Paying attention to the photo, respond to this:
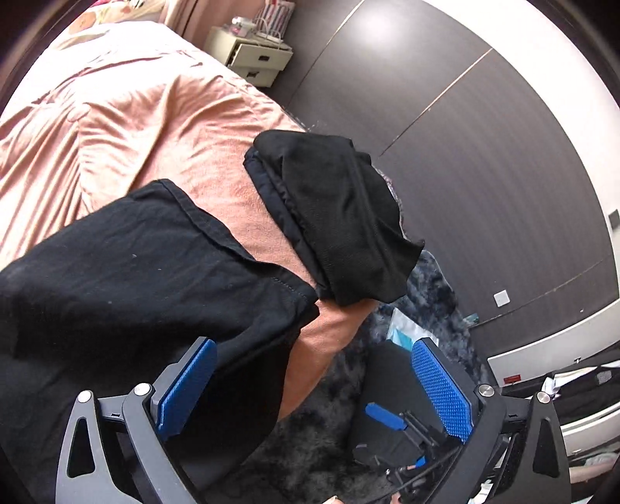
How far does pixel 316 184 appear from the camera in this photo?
1.075 ft

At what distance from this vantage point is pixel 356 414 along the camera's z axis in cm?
69.8

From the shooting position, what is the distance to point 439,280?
49.85 inches

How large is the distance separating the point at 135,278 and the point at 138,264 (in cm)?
1.5

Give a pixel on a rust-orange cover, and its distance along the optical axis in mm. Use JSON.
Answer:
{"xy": [163, 116], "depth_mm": 300}

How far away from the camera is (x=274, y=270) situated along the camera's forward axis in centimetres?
24.3

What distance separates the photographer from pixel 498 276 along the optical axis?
101.0 centimetres

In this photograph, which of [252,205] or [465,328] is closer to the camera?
[252,205]

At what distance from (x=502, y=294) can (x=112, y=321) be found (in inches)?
60.54

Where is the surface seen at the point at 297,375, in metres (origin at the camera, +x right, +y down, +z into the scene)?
(-0.017, 0.134, 0.280)

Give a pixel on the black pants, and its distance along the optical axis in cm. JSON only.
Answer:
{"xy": [147, 271], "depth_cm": 18.3}

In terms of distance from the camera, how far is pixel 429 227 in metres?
1.166

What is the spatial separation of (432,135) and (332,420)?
1.266 metres

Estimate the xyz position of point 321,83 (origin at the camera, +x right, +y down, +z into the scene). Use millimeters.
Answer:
(60, -1035, 1040)

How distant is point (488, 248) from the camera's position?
98.6cm

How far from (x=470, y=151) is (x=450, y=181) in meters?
0.193

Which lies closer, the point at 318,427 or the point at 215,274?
the point at 215,274

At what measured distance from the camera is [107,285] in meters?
0.153
